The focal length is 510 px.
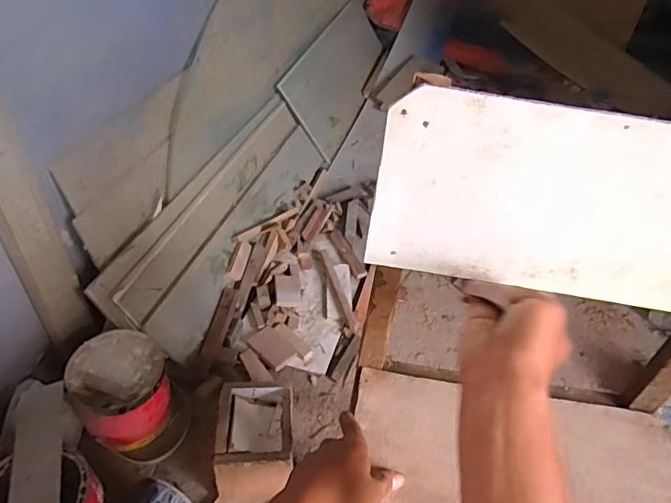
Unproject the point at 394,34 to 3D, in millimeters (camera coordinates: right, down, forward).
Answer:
(262, -961, 2241)

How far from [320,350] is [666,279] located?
30.00 inches

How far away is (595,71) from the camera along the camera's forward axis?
2407 mm

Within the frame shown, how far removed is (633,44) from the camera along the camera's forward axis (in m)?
2.279

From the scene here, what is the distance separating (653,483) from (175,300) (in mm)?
841

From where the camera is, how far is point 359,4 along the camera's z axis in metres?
2.146

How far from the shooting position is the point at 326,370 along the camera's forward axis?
106.1 centimetres

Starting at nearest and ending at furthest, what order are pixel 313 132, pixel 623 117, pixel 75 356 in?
pixel 623 117 < pixel 75 356 < pixel 313 132

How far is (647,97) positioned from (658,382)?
2231mm

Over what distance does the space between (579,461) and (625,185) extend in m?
0.298

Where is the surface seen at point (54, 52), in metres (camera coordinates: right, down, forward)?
(-0.474, -0.335, 0.875)

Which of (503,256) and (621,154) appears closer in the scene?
(621,154)

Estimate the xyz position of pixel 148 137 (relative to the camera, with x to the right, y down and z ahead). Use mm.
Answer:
(-387, -235, 1064)

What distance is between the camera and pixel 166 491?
0.761m

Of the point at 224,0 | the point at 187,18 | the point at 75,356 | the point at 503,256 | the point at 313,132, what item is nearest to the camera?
the point at 503,256

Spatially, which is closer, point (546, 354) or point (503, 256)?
point (546, 354)

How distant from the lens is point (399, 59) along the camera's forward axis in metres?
2.162

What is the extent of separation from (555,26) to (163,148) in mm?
2152

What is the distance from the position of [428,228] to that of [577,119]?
5.56 inches

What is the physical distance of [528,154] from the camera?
363 mm

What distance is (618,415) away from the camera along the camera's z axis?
1.803 feet

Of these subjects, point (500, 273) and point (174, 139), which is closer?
point (500, 273)

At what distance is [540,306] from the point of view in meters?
0.361
